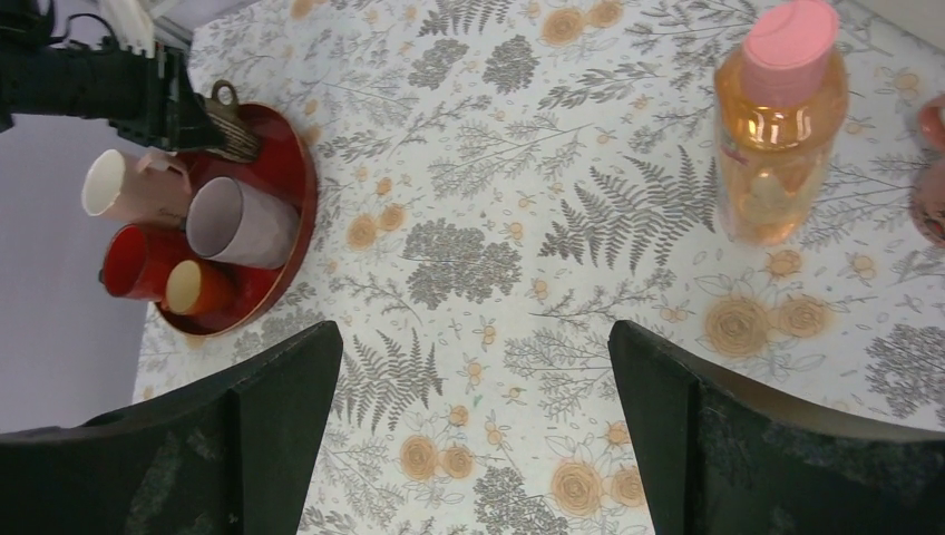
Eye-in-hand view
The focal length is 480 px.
How far is the pink-capped bottle seen at (x=782, y=97) beyond where the jaws currently end, along the gripper axis?
(A) 9.7 cm (B) 4.5 cm (C) 2.0 cm
A
lateral offset of the pink-capped bottle seen at (x=782, y=97) from the gripper fingers?
(A) 12.5 cm to the right (B) 12.5 cm to the left
A
